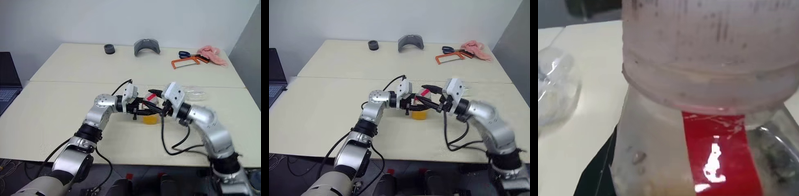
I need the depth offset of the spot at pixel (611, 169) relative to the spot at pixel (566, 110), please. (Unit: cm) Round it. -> -24
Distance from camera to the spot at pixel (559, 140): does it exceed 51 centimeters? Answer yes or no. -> no
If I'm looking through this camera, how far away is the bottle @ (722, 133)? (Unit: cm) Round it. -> 6
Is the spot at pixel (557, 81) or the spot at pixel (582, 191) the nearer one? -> spot at pixel (582, 191)
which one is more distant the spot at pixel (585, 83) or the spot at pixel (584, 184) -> spot at pixel (585, 83)
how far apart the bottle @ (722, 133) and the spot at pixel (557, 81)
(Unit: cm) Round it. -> 27
